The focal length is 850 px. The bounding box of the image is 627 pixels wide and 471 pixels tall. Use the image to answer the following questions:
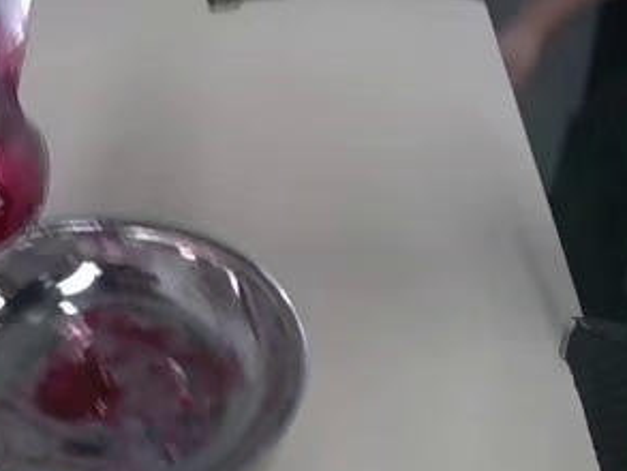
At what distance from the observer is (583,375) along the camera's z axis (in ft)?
0.336

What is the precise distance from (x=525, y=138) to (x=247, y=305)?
0.802 ft

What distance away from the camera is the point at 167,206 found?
37.3 cm

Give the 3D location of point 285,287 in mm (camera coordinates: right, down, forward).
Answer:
(-12, 21, 340)

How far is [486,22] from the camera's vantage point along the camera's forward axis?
2.543 feet

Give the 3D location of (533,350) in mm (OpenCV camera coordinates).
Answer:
(82, 44, 332)

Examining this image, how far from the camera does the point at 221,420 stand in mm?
271

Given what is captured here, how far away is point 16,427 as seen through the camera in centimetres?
26.3

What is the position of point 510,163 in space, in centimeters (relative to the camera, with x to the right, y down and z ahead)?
(9.9, -3.6, 45.3)

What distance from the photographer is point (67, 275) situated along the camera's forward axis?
0.308 meters

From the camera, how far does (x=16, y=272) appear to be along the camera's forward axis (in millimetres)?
298

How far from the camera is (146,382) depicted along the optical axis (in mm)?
285

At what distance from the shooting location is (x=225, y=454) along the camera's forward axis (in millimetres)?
248
